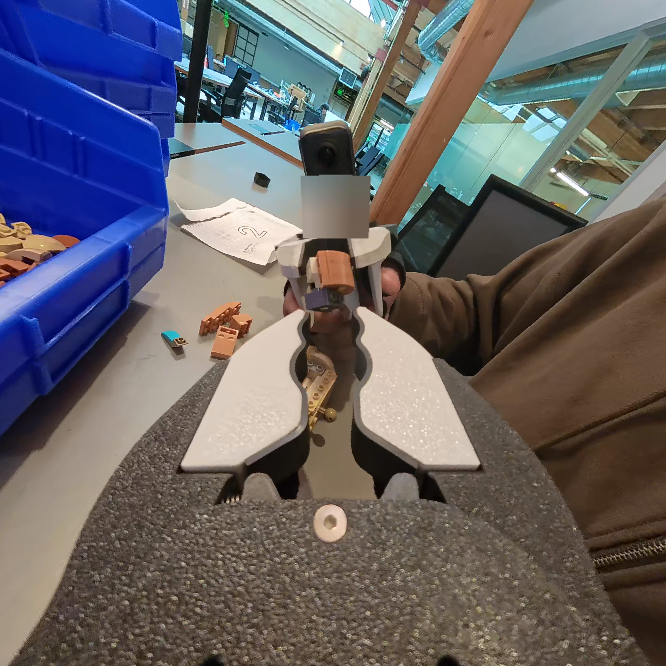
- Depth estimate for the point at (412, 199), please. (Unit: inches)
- Around 60 inches.
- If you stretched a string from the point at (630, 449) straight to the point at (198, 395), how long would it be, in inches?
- Around 10 inches.
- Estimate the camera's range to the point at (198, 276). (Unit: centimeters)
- Around 30 centimeters.
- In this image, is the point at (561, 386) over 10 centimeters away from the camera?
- Yep.
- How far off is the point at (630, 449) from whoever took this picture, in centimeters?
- Around 18 centimeters.
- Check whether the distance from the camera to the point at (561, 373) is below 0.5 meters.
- Yep.
